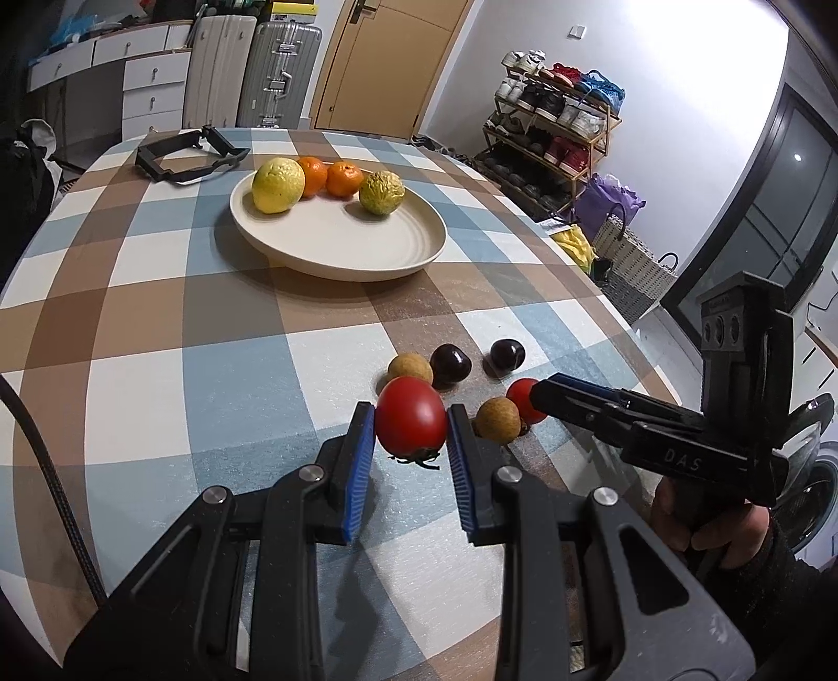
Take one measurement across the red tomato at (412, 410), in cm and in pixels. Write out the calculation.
Physical span ≈ 3.4 cm
Opposite edges: (403, 462), (419, 377)
Apparent span = √((419 − 403)² + (462 − 377)²) = 86 px
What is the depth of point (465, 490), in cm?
7.9
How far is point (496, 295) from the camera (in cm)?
29.3
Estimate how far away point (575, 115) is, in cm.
114.3
